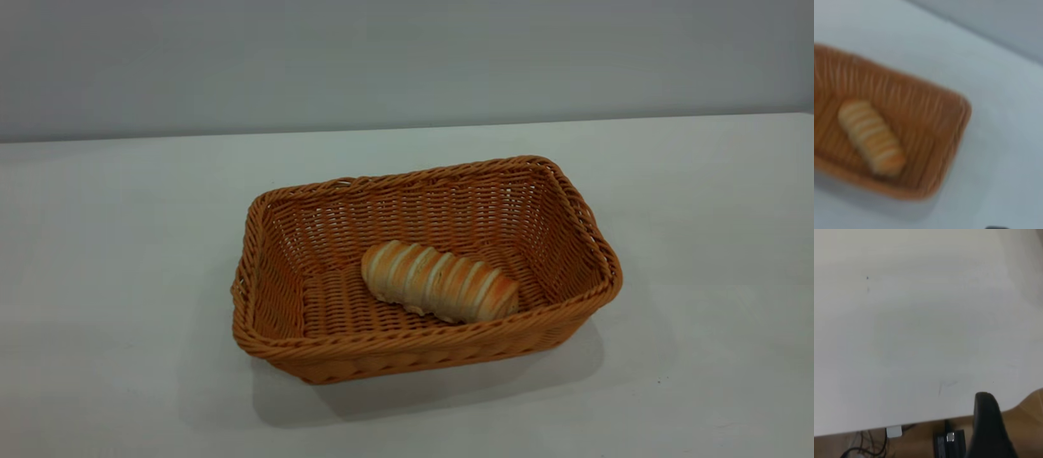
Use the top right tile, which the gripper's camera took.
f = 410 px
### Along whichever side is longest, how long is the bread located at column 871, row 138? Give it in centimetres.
Maybe 14.6 centimetres.

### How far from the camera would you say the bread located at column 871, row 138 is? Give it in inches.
24.2 inches.

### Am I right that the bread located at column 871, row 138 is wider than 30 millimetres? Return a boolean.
True

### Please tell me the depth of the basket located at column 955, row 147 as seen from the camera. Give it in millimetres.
I'd estimate 580 millimetres.

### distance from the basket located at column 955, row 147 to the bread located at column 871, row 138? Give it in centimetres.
Best guess: 12.7 centimetres.

